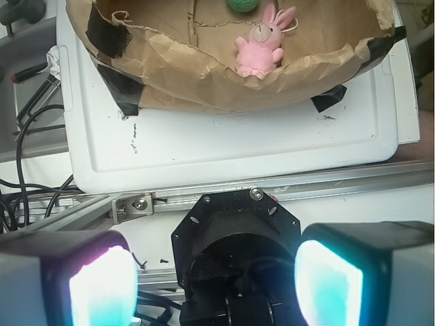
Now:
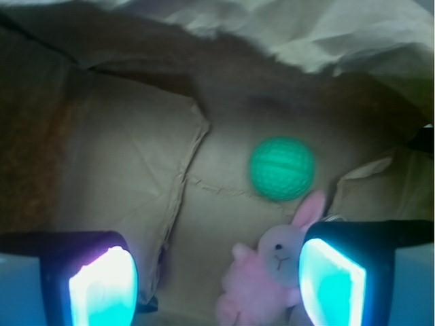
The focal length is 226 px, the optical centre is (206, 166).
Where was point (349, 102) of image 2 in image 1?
out of view
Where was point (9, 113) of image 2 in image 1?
out of view
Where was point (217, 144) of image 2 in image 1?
out of view
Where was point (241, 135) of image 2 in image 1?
out of view
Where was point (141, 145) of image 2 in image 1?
[163, 13]
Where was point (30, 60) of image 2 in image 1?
out of view
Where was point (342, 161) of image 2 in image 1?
out of view
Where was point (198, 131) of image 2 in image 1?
out of view
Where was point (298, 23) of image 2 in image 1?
out of view
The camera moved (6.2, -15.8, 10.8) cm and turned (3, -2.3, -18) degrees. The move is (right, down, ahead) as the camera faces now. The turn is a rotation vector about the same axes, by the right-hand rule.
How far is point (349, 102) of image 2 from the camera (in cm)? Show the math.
Same point in image 1: out of view, so can't triangulate
Depth ≈ 13.3 cm
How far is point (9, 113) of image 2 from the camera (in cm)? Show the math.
Same point in image 1: out of view, so can't triangulate
Depth ≈ 11.5 cm
